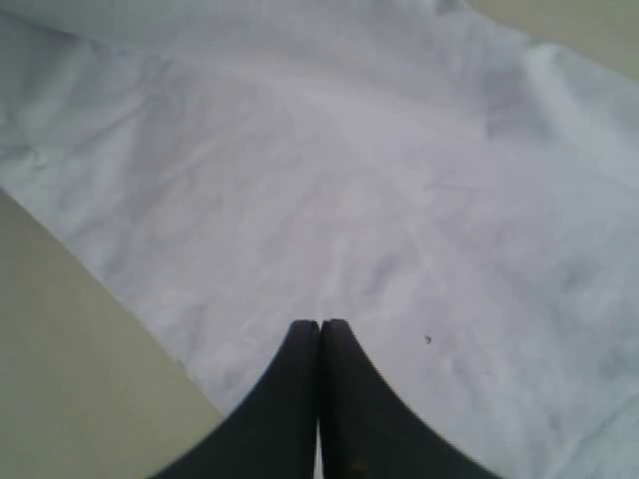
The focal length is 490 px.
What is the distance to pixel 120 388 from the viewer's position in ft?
0.767

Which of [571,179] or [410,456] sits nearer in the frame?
[410,456]

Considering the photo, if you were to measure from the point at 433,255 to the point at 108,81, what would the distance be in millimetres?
172

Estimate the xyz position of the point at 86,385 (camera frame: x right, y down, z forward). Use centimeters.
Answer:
(-11.0, 7.9, 23.7)

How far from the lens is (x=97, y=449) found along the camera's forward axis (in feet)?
0.760

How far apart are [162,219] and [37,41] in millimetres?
105

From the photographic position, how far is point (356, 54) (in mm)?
237

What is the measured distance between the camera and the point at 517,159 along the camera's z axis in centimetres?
21.8

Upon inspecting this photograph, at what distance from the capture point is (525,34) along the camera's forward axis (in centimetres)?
22.6

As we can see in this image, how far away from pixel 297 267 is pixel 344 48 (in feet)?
0.354

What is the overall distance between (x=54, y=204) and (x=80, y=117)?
0.139 ft

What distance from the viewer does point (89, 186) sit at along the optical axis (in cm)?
23.1

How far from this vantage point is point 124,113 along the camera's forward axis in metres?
0.233

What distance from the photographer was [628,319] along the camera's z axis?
7.96 inches

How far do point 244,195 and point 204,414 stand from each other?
0.334ft

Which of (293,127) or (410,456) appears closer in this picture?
(410,456)

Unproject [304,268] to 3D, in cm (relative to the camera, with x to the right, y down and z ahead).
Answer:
(-0.6, 2.2, 22.6)

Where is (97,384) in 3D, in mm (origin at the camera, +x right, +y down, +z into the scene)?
(-105, 78, 236)

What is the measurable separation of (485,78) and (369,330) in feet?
0.413

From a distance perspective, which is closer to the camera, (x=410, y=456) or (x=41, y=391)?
(x=410, y=456)

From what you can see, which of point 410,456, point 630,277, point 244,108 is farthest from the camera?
point 244,108

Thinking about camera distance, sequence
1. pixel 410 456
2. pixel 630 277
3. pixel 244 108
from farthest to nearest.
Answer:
pixel 244 108
pixel 630 277
pixel 410 456

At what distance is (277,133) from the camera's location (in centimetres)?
23.4
